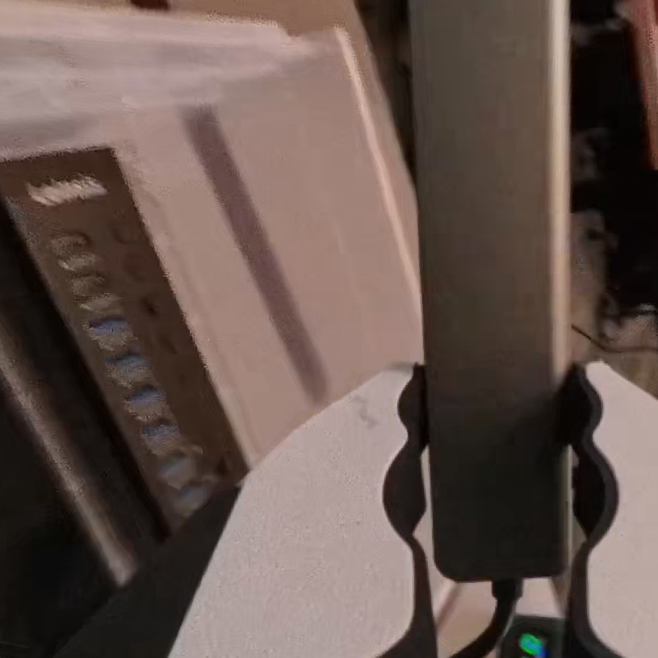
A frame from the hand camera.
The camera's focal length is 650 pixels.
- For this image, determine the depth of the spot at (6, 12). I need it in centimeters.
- Roughly 15.4 centimeters.
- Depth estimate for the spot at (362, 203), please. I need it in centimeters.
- Roughly 26.1 centimeters.
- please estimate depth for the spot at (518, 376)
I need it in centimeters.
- Roughly 11.4 centimeters.
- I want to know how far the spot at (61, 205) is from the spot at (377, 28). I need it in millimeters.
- Roughly 1737 millimeters.
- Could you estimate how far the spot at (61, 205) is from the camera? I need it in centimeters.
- Roughly 24.4 centimeters.
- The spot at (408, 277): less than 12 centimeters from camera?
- Nope.
